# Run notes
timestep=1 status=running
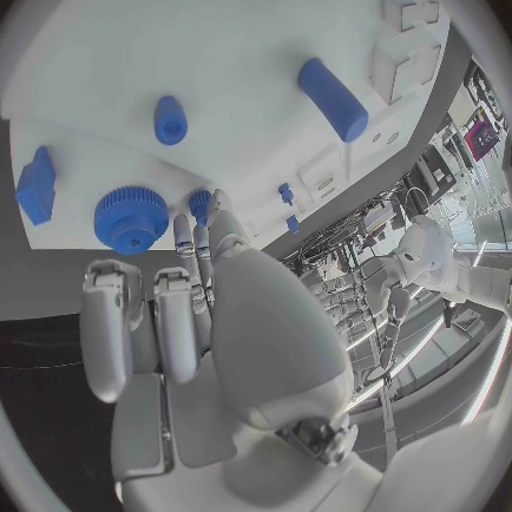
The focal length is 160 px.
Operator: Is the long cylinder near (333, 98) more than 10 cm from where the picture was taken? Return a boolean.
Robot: false
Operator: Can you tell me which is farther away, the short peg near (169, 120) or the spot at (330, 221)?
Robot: spot at (330, 221)
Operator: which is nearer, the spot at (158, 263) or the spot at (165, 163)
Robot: spot at (165, 163)
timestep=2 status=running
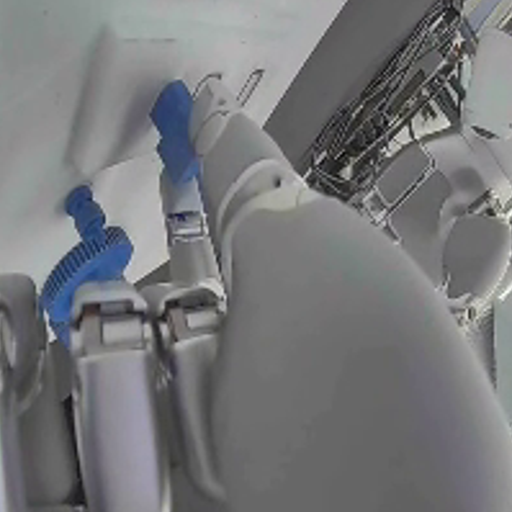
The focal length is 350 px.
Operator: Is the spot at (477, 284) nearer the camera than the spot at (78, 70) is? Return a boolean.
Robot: false
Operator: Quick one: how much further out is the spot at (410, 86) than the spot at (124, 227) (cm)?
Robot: 32.0
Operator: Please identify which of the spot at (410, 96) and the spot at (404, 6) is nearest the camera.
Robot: spot at (404, 6)
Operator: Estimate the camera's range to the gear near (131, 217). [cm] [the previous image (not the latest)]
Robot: 9.0
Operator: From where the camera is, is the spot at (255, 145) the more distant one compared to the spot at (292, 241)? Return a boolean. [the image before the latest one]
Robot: false
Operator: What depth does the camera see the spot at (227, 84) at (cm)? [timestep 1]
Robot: 5.4
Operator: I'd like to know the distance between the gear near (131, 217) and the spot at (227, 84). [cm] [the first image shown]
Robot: 9.3
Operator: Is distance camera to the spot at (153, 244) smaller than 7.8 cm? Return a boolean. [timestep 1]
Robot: false
